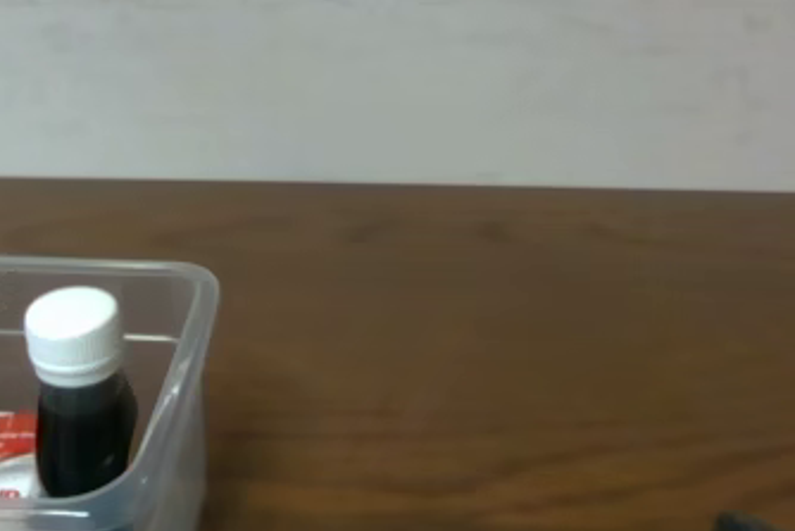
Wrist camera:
How wide do my fingers need to spread to hold the white cap in cm?
2.8 cm

I'd like the distance from the camera to the white cap. (in cm)
23.7 cm

